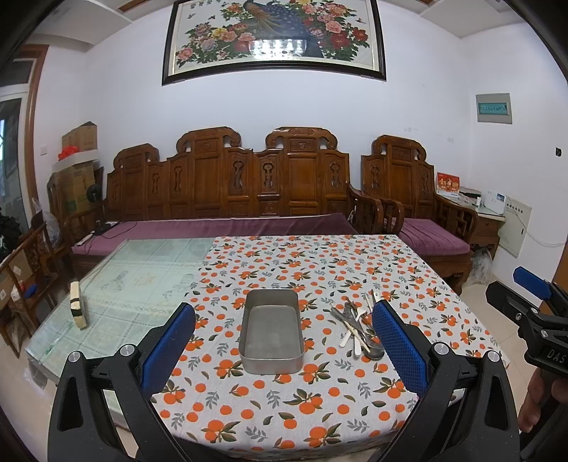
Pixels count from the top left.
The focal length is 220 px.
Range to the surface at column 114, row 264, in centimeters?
71.0 cm
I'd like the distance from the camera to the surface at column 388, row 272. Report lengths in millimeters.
678 mm
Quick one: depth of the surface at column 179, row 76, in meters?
1.227 m
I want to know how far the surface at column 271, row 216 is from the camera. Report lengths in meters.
1.531 m
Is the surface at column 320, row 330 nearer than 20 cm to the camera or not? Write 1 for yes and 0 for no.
0
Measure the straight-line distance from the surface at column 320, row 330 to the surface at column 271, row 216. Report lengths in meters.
1.139 m
